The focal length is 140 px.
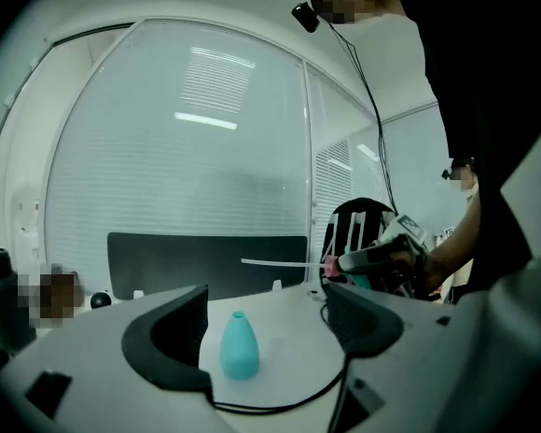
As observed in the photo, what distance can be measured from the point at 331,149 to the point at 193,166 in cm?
82.5

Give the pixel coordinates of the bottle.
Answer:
(240,347)

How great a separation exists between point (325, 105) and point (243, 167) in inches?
34.53

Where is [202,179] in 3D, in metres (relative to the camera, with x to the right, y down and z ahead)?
(-0.258, -0.141, 0.497)

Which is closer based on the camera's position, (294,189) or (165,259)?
(165,259)

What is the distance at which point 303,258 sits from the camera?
66.5 centimetres

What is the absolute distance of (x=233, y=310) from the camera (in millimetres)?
426

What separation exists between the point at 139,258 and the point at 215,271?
10.53 inches

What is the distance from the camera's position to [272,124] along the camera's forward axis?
25.49 inches

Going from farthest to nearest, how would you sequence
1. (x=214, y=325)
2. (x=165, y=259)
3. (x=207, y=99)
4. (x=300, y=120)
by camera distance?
(x=300, y=120) → (x=207, y=99) → (x=165, y=259) → (x=214, y=325)

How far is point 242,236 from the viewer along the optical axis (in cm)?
52.1

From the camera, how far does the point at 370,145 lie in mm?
1143

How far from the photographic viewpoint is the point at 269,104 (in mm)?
641

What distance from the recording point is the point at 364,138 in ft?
3.565

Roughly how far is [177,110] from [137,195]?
37.7cm

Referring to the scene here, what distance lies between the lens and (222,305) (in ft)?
1.463

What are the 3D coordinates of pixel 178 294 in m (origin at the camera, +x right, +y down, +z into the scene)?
(-0.044, 0.038, 0.056)

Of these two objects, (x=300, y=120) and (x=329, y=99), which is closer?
(x=300, y=120)
